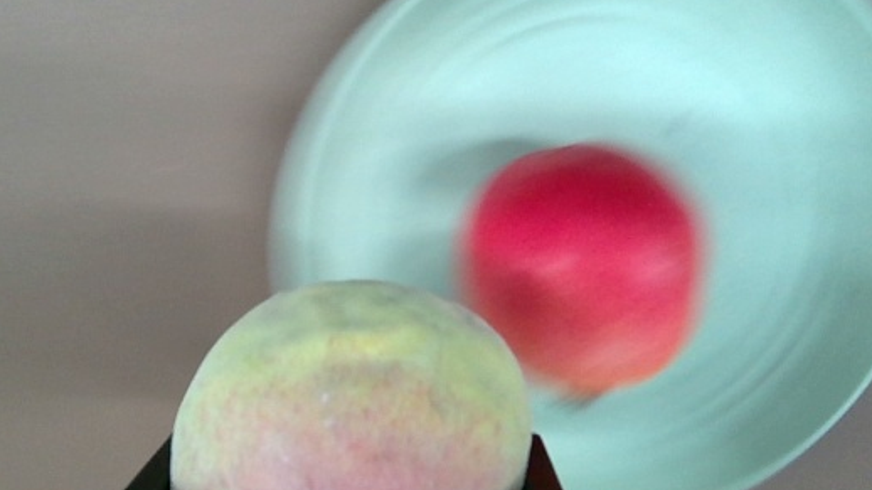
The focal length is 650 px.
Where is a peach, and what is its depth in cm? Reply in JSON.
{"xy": [352, 438], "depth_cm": 11.3}
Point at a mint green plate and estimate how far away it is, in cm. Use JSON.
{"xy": [692, 37], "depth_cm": 22.5}
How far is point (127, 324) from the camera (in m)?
0.253
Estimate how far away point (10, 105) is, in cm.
23.2
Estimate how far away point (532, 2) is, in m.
0.218
